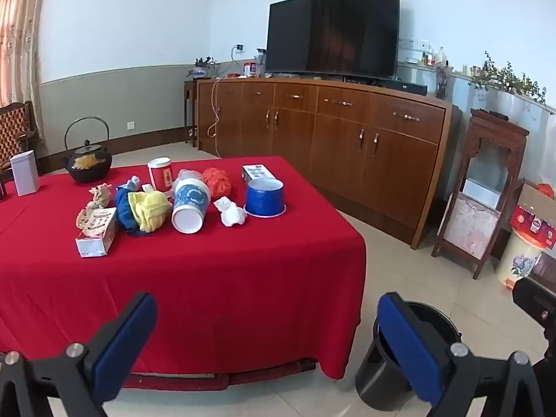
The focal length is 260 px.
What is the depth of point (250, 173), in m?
0.59
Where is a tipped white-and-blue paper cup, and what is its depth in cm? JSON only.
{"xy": [190, 206], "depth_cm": 40.3}
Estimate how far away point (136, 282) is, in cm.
36.3
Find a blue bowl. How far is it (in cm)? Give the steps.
Position in the image: (264, 197)
Edges: (246, 197), (283, 197)
Apparent size = 283 − 246 = 37 px
Actual size ≈ 6.9 cm
Depth = focal length × actual size / apparent size = 260 × 6.9 / 37 = 48.5 cm
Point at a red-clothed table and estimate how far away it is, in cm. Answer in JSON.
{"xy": [187, 278], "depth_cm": 38.0}
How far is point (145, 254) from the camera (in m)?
0.37
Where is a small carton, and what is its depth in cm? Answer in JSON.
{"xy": [97, 232], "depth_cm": 35.5}
